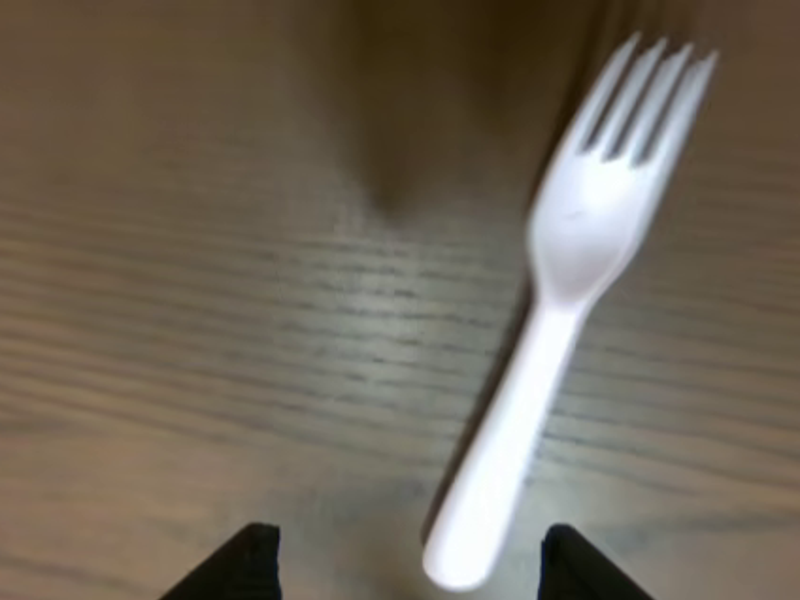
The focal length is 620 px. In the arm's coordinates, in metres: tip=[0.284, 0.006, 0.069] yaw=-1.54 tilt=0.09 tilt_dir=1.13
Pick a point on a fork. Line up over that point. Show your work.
Fork: at (627, 133)
Going straight down, the gripper lands at: (420, 349)
Gap right in the picture ≈ 0.045 m
Gap up in the picture ≈ 0.057 m
Picture right, in the arm's axes = (cos(yaw), sin(yaw)) = (cos(-1.54), sin(-1.54)) = (0.031, -1.000)
Picture up, in the arm's axes = (-sin(yaw), cos(yaw)) = (1.000, 0.031)
Move = gap right × picture right + gap up × picture up = 0.045 × (0.031, -1.000) + 0.057 × (1.000, 0.031) = (0.058, -0.043) m
New position = tip + move = (0.284, 0.006) + (0.058, -0.043) = (0.342, -0.037) m
Length of the move = √(0.058² + (-0.043)²) = 0.072 m
Lined up to begin with (within 0.02 m)? 0.072 ≥ 0.02, so no
